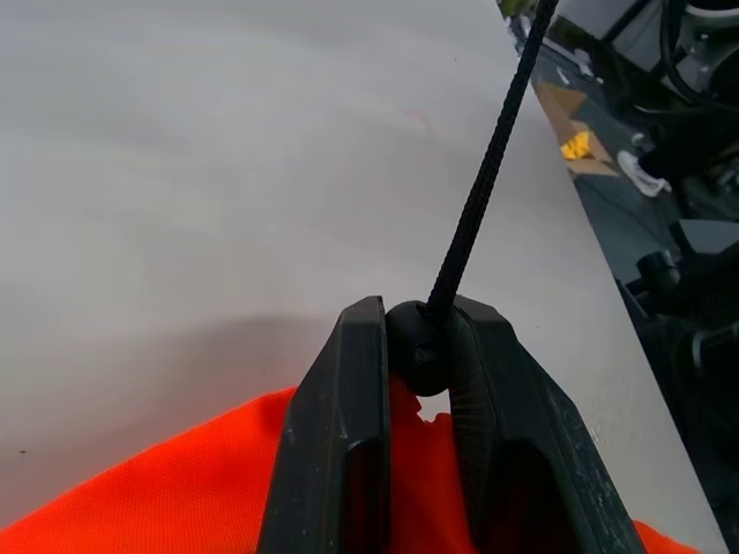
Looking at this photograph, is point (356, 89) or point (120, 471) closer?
point (120, 471)

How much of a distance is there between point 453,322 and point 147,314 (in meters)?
0.073

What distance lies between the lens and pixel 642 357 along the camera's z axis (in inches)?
7.59

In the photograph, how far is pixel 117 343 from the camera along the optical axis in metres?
0.103

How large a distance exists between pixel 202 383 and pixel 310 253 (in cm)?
5.2

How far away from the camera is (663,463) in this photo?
0.537ft

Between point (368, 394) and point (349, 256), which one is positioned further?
point (349, 256)

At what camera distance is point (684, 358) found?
284 mm

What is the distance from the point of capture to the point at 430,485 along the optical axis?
0.086 meters

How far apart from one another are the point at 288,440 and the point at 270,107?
0.136m

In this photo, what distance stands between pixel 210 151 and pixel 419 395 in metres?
0.102

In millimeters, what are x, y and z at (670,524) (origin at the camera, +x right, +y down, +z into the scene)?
(101, 82, 150)

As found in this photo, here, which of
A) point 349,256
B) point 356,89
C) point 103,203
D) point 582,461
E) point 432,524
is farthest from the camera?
point 356,89

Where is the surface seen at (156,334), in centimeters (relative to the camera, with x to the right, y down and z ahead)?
(-5.0, 1.3, 10.8)

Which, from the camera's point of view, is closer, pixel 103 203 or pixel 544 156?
pixel 103 203

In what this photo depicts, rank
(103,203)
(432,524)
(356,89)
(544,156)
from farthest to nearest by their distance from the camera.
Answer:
(544,156) > (356,89) > (103,203) > (432,524)

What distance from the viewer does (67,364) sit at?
0.317 feet

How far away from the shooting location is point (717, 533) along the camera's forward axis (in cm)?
15.7

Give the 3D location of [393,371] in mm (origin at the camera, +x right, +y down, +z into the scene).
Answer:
(5, 18, 89)

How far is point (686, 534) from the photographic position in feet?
0.494

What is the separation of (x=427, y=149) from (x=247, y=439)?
147 mm

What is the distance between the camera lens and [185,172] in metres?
0.135
